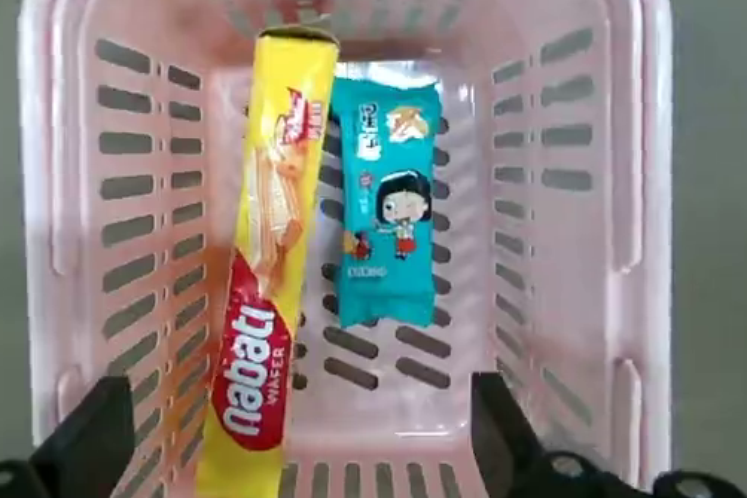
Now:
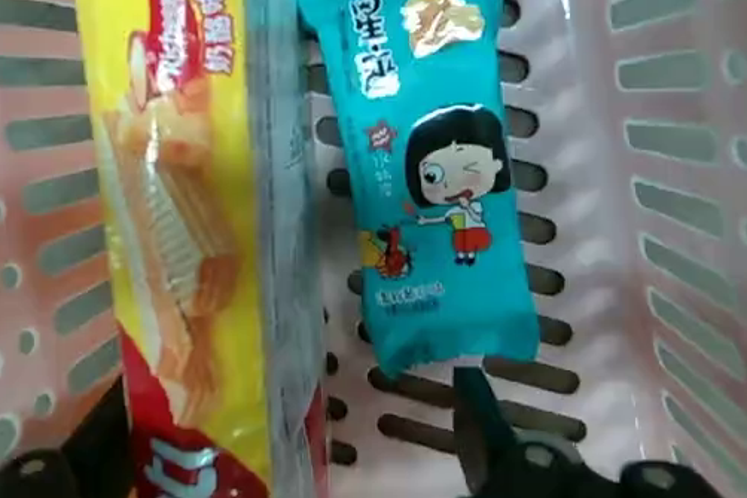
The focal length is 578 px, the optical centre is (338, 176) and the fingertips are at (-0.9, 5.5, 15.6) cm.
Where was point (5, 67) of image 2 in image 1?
[174, 107]
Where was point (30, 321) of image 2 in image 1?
[167, 246]
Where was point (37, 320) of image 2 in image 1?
[168, 247]
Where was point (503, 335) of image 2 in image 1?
[414, 305]
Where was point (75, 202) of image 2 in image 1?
[188, 187]
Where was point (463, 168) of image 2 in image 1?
[407, 205]
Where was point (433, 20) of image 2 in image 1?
[402, 124]
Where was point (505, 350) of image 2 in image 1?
[413, 316]
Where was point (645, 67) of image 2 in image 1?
[503, 171]
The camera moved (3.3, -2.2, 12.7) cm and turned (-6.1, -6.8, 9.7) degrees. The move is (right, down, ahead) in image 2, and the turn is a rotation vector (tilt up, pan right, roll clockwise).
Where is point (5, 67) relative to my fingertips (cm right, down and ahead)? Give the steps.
Match in image 1: (174, 107)
Lens distortion: small
Without the rotation = (174, 107) rotated by (6.1, 6.8, -9.7) degrees = (230, 69)
Parallax in x = 230 - 5 = 225 px
Pixels from centre = 230 - 338 = -108 px
Depth = (focal length × move right - pixels from centre × move ahead) / parallax = (578 × 3.3 - (-108) × 12.7) / 225 = (1907.4 - (-1371.6)) / 225 = 3279 / 225 = 14.6 cm
Right of the camera = (x - centre x) × depth / focal length = (5 - 338) × 14.6 / 578 = -8.4 cm
Down from the camera = (y - centre y) × depth / focal length = (67 - 176) × 14.6 / 578 = -2.8 cm
Offset = (right, down, depth) - fingertips = (-8.4, -2.8, 14.6) - (-0.9, 5.5, 15.6) = (-7.5, -8.3, -1.0) cm
If I closed now, would that point be between the fingertips? no
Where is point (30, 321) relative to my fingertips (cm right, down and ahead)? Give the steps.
Match in image 1: (167, 246)
Lens distortion: small
Without the rotation = (167, 246) rotated by (6.1, 6.8, -9.7) degrees = (249, 204)
Parallax in x = 249 - 30 = 219 px
Pixels from centre = 249 - 338 = -89 px
Depth = (focal length × move right - pixels from centre × move ahead) / parallax = (578 × 3.3 - (-89) × 12.7) / 219 = (1907.4 - (-1130.3)) / 219 = 3037.7 / 219 = 13.9 cm
Right of the camera = (x - centre x) × depth / focal length = (30 - 338) × 13.9 / 578 = -7.4 cm
Down from the camera = (y - centre y) × depth / focal length = (321 - 176) × 13.9 / 578 = 3.5 cm
Offset = (right, down, depth) - fingertips = (-7.4, 3.5, 13.9) - (-0.9, 5.5, 15.6) = (-6.5, -2.0, -1.7) cm
If I closed now, would that point be between the fingertips? no
